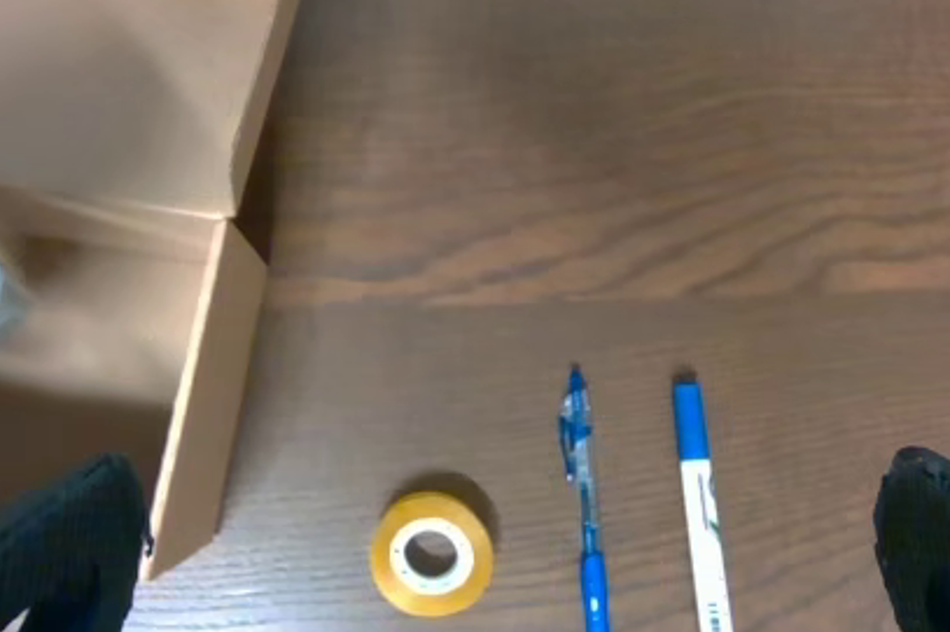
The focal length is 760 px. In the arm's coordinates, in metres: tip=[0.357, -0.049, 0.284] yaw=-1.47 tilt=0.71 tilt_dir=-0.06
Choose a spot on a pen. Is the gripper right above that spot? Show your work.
Pen: at (575, 423)
Where the gripper would land: (427, 458)
Error right in the image ~ 0.074 m
Error up in the image ~ 0.018 m
Image right, in the arm's axes = (cos(yaw), sin(yaw)) = (cos(-1.47), sin(-1.47)) = (0.101, -0.995)
Image up, in the arm's axes = (-sin(yaw), cos(yaw)) = (0.995, 0.101)
Move = error right * image right + error up * image up = 0.074 * (0.101, -0.995) + 0.018 * (0.995, 0.101) = (0.025, -0.072) m
Goal = tip + move = (0.357, -0.049) + (0.025, -0.072) = (0.382, -0.121) m
Distance to move = sqrt(0.025**2 + (-0.072)**2) = 0.076 m
Lined up (within 0.02 m)? 0.076 >= 0.02, so no
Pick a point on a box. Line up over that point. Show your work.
Box: at (31, 1)
Where the gripper would land: (427, 458)
Error right in the image ~ -0.180 m
Error up in the image ~ 0.190 m
Image right, in the arm's axes = (cos(yaw), sin(yaw)) = (cos(-1.47), sin(-1.47)) = (0.101, -0.995)
Image up, in the arm's axes = (-sin(yaw), cos(yaw)) = (0.995, 0.101)
Move = error right * image right + error up * image up = -0.180 * (0.101, -0.995) + 0.190 * (0.995, 0.101) = (0.171, 0.198) m
Goal = tip + move = (0.357, -0.049) + (0.171, 0.198) = (0.528, 0.149) m
Distance to move = sqrt(0.171**2 + 0.198**2) = 0.262 m
Already lined up (within 0.02 m)? 0.262 >= 0.02, so no
